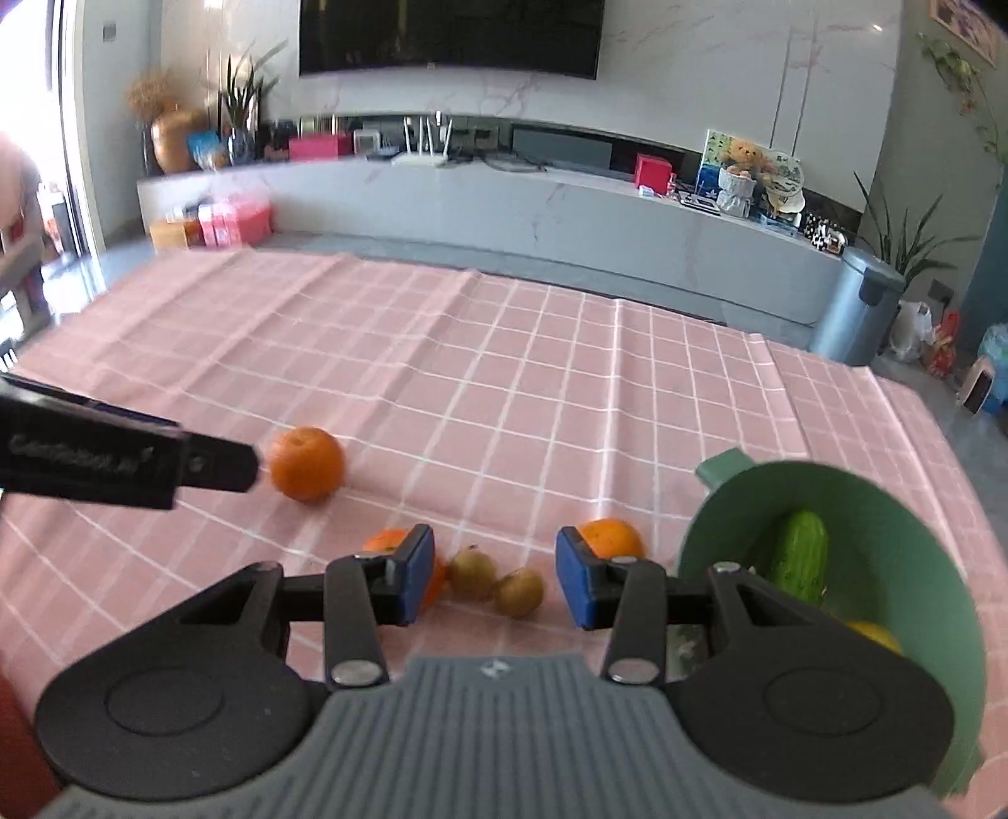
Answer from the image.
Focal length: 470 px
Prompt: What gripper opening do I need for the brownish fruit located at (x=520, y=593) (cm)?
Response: about 2.6 centimeters

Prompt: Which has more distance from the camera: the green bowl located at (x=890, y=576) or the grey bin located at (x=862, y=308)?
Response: the grey bin

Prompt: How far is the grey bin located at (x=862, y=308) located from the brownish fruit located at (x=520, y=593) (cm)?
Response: about 146.2 centimeters

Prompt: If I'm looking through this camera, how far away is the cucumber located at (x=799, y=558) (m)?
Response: about 0.188 meters

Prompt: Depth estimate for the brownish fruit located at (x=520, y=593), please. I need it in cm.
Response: about 21.5 centimeters

